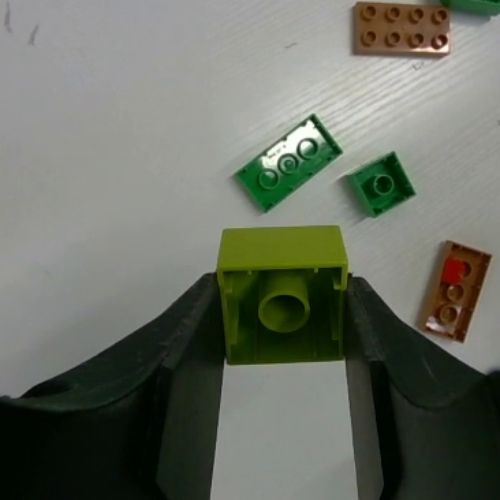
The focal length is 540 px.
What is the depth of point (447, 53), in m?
0.357
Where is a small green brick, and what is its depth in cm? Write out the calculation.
Location: (381, 185)
Edges: (370, 162), (393, 207)
Size in the image = sqrt((393 - 370)**2 + (207 - 162)**2) = 51 px
Physical size ~ 3.3 cm
Depth = focal length * physical size / size in the image = 540 * 3.3 / 51 = 34.9 cm
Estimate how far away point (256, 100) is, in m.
0.343
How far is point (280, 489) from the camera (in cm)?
35.8
